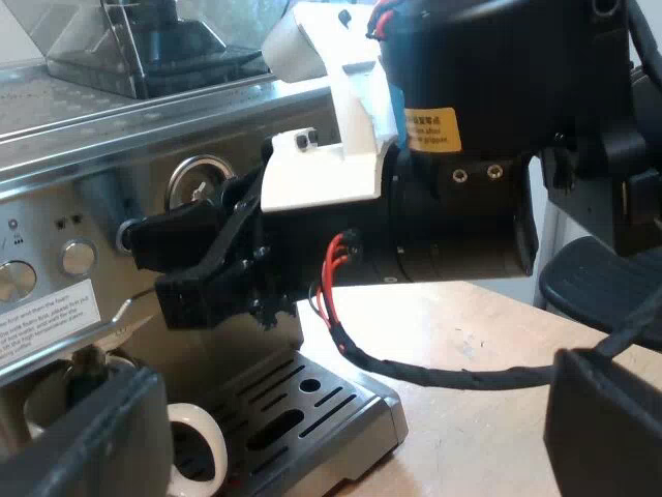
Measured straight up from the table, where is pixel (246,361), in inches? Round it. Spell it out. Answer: three inches
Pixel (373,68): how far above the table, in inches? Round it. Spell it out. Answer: fourteen inches
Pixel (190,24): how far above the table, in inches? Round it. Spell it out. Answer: fourteen inches
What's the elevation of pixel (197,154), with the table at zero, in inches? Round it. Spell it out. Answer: twelve inches
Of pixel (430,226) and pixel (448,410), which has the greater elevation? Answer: pixel (430,226)
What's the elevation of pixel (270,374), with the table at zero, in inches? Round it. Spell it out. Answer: two inches
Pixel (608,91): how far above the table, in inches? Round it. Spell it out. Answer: fourteen inches
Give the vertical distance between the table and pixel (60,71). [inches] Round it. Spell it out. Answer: thirteen inches
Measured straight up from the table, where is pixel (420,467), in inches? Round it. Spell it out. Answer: zero inches
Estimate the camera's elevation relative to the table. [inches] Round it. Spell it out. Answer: sixteen inches
